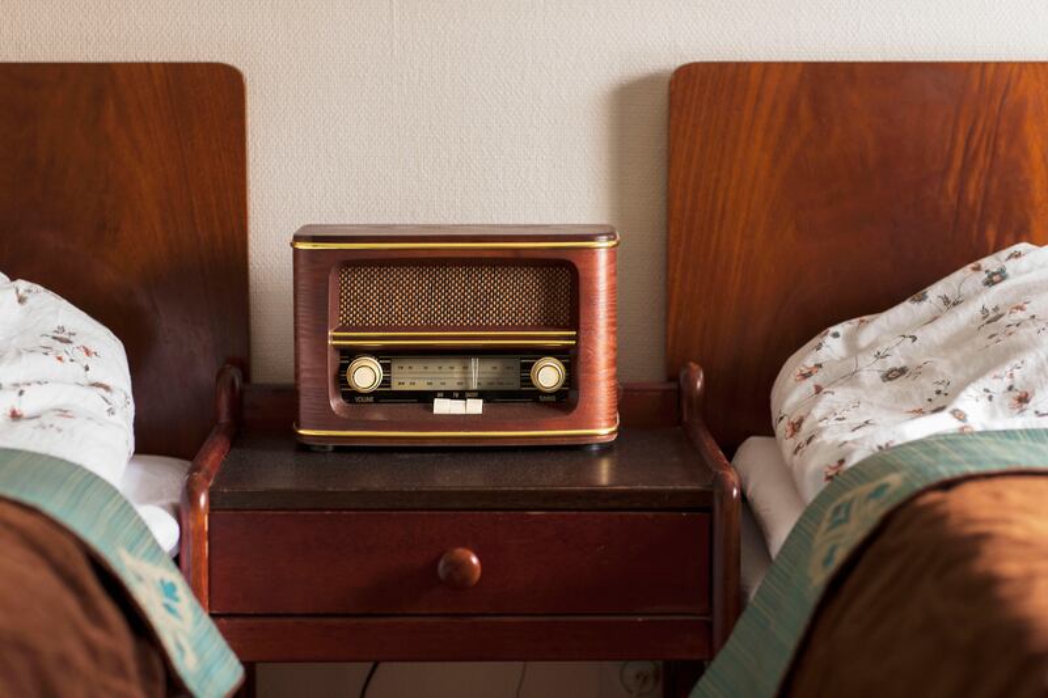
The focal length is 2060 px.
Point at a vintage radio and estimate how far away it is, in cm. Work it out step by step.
Location: (455, 335)
Edge pixels: (295, 333), (615, 335)
Size in pixels = √((615 − 295)² + (335 − 333)²) = 320 px
Real size ≈ 31.4 cm
Distance from the camera = focal length × real size / size in pixels = 2060 × 31.4 / 320 = 202.1 cm
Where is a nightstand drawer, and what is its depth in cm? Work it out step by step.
Location: (464, 562)
Edge pixels: (212, 562), (708, 566)
Size in pixels = √((708 − 212)² + (566 − 562)²) = 496 px
Real size ≈ 46.3 cm
Distance from the camera = focal length × real size / size in pixels = 2060 × 46.3 / 496 = 192.3 cm
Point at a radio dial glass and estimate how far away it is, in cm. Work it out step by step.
Location: (455, 373)
Edge pixels: (391, 373), (519, 372)
Size in pixels = √((519 − 391)² + (373 − 372)²) = 128 px
Real size ≈ 12.7 cm
Distance from the camera = focal length × real size / size in pixels = 2060 × 12.7 / 128 = 204.4 cm
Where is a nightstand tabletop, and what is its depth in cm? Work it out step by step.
Location: (465, 474)
Edge pixels: (214, 482), (709, 474)
Size in pixels = √((709 − 214)² + (482 − 474)²) = 495 px
Real size ≈ 47.1 cm
Distance from the camera = focal length × real size / size in pixels = 2060 × 47.1 / 495 = 196.0 cm
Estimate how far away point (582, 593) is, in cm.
193.1
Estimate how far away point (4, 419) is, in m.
1.899
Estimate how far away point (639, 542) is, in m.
1.930
